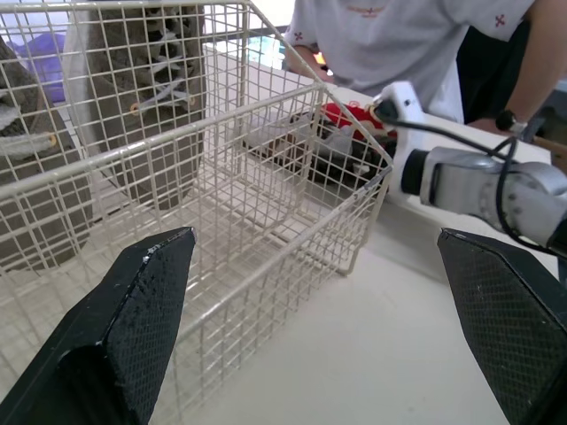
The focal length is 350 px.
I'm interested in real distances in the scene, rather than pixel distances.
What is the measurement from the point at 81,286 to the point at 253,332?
136 millimetres

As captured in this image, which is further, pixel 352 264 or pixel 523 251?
pixel 352 264

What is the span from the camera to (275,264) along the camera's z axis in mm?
147

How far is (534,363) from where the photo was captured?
0.06 metres

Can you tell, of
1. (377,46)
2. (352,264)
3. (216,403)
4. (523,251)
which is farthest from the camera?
(377,46)

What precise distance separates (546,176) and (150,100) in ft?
0.98

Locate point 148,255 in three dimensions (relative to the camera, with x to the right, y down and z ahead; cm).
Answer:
(-2.8, 0.9, 7.2)

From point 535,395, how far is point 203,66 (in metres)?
0.28

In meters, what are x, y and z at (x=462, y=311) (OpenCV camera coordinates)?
(0.046, 0.026, 0.088)

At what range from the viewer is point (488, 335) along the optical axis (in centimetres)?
7.6

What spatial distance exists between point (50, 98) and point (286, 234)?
211 mm

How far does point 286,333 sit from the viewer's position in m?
0.25

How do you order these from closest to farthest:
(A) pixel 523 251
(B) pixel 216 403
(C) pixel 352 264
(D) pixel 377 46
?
(A) pixel 523 251 → (B) pixel 216 403 → (C) pixel 352 264 → (D) pixel 377 46

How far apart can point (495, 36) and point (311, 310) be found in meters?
0.76

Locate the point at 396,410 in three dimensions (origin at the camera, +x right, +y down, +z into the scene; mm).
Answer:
(70, 125, 214)

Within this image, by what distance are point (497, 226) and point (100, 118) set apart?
315mm

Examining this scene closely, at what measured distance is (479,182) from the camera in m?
0.29

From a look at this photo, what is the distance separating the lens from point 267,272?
14.3cm

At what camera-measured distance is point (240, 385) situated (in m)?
0.22

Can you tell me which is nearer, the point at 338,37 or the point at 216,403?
the point at 216,403

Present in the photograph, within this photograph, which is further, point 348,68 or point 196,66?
point 348,68

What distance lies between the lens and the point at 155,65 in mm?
232

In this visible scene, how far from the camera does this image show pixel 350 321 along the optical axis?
0.27m
